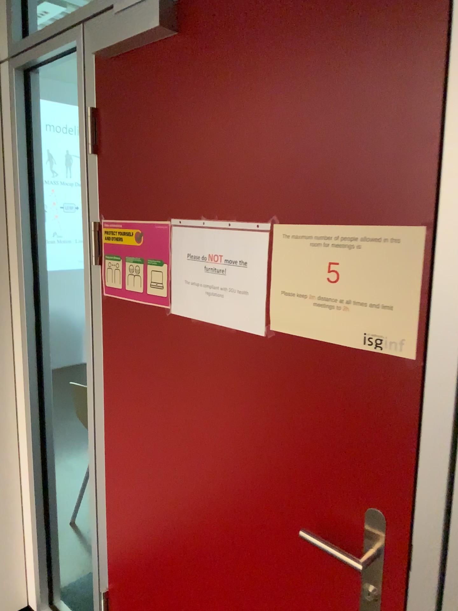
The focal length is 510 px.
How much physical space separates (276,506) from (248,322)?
38cm

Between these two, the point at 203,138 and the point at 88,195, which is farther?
the point at 88,195

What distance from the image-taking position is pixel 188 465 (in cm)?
124

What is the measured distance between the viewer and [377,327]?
2.78 ft

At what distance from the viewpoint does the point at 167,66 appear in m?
1.15

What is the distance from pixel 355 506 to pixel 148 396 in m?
0.61

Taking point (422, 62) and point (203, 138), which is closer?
point (422, 62)

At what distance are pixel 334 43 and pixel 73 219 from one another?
4.31ft

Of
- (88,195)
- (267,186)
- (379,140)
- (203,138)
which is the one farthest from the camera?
(88,195)

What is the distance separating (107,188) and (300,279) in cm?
68

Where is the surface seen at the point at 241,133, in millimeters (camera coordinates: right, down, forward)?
(26, -332, 1021)

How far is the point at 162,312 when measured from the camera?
49.2 inches

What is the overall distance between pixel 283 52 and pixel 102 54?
24.3 inches

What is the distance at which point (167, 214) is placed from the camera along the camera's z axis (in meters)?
1.20

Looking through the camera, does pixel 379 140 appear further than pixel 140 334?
No

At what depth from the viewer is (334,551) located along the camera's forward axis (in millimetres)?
936

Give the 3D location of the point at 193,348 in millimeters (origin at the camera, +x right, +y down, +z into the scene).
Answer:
(-81, 116, 1184)

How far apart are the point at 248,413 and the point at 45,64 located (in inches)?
55.7

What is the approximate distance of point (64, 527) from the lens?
219 centimetres

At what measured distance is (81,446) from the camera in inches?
85.7

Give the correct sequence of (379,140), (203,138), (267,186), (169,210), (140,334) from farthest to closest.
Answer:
(140,334) > (169,210) > (203,138) > (267,186) > (379,140)

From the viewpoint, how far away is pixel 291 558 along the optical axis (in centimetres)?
103

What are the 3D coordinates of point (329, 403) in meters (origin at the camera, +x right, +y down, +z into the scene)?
(0.19, 0.19, 0.93)
